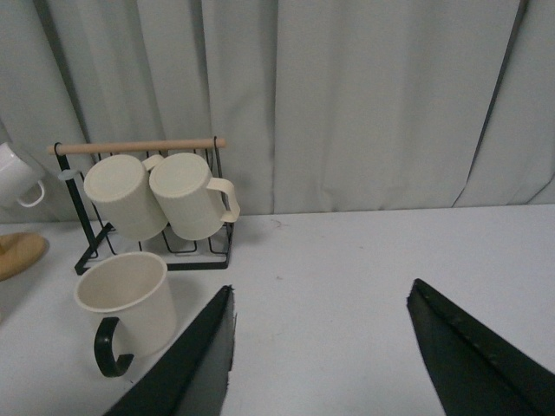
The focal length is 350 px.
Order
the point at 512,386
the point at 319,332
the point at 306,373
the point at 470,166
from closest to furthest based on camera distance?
the point at 512,386
the point at 306,373
the point at 319,332
the point at 470,166

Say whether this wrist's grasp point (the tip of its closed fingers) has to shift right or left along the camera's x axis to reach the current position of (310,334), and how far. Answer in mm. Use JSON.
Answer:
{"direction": "right", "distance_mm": 31}

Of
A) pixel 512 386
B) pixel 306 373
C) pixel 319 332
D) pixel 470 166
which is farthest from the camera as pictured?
pixel 470 166

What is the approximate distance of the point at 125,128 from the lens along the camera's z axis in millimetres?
506

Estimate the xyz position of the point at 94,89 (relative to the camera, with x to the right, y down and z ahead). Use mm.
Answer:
(-267, -178, 498)

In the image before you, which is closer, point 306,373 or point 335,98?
point 306,373

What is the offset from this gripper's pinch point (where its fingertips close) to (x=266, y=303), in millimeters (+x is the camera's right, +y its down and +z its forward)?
(-22, 96, 348)

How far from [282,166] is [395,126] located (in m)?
0.186

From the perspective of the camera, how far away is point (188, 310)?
0.441 metres

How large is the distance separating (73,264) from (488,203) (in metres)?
0.717

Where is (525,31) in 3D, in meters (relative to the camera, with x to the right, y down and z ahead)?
(0.330, -0.241, 0.455)

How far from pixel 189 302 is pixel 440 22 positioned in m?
0.492

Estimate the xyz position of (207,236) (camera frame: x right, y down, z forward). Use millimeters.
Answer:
(-97, 33, 477)

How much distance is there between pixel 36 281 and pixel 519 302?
2.177ft

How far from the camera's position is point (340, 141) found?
1.760ft

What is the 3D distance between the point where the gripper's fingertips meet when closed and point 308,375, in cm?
29.9

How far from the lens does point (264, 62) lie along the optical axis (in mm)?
467

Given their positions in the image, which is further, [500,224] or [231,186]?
[500,224]

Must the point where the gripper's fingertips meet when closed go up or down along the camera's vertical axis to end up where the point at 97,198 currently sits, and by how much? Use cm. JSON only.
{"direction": "up", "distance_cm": 3.8}

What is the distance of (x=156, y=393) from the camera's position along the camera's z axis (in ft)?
0.203

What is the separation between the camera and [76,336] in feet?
1.338

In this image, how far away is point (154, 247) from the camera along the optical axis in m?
0.539

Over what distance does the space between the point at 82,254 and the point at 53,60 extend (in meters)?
0.287

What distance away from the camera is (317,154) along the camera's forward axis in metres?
0.548

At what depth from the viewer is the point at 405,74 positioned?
0.481 m

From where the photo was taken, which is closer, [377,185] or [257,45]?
[257,45]

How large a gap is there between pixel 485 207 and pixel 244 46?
1.683 ft
